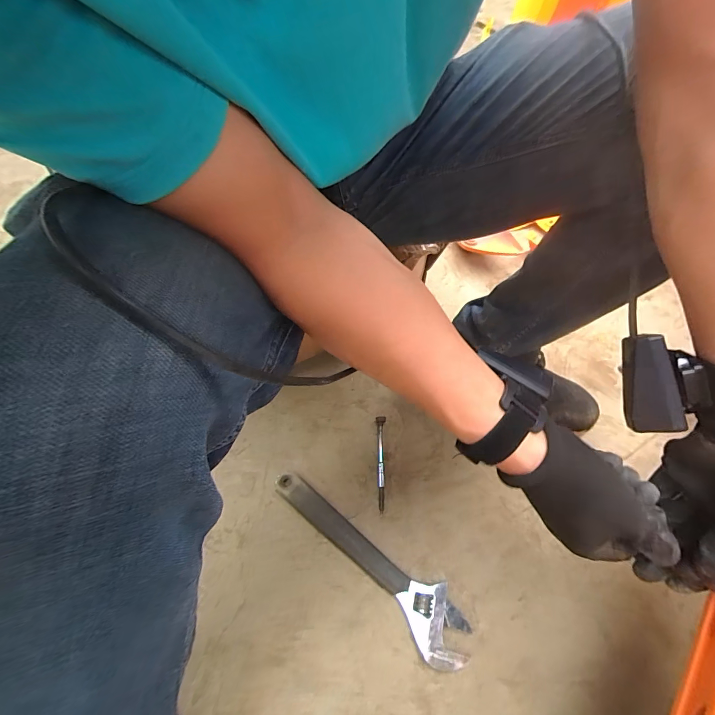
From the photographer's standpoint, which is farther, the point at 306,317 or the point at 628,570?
the point at 628,570

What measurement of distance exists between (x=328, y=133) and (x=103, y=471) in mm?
219

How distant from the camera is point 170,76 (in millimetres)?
144

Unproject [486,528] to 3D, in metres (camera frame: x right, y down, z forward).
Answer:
(0.174, 0.231, 0.469)

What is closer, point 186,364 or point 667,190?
point 186,364

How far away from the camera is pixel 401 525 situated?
46.8 cm

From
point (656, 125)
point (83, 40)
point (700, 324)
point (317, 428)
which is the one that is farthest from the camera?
point (317, 428)

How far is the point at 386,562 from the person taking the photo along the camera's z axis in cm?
43.4

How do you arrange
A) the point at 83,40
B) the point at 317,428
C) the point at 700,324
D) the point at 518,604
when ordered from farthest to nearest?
the point at 317,428, the point at 518,604, the point at 700,324, the point at 83,40

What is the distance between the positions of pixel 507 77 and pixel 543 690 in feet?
1.989

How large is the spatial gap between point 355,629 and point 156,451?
1.303 feet

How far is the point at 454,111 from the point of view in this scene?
1.046 feet

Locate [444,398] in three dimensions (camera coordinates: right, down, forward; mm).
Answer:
(60, 28, 241)

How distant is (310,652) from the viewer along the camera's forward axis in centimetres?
38.8

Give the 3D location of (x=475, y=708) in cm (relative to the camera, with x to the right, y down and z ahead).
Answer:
(12.4, 36.9, 36.6)

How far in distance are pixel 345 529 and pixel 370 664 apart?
13.7 cm

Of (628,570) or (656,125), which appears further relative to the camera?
(628,570)

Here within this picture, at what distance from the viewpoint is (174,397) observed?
0.130 metres

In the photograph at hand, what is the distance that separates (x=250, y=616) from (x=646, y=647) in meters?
0.457

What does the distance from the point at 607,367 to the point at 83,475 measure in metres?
0.753

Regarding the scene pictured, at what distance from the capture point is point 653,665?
1.277ft

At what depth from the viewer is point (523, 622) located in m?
0.412

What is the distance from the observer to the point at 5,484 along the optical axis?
0.094 meters
